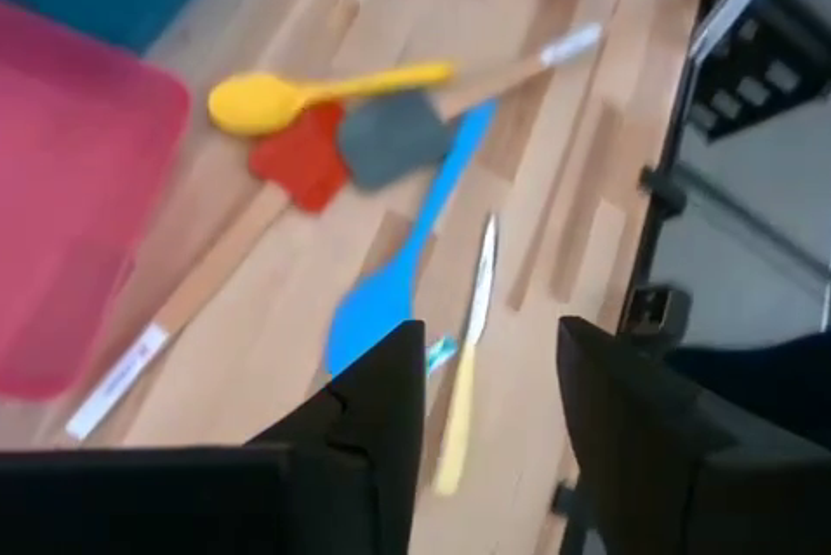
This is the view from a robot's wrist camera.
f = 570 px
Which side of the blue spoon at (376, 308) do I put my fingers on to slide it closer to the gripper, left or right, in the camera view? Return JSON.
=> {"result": "left"}
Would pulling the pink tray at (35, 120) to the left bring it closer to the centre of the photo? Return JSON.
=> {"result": "no"}
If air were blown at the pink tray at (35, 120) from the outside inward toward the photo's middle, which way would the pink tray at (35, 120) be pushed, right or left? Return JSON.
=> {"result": "right"}
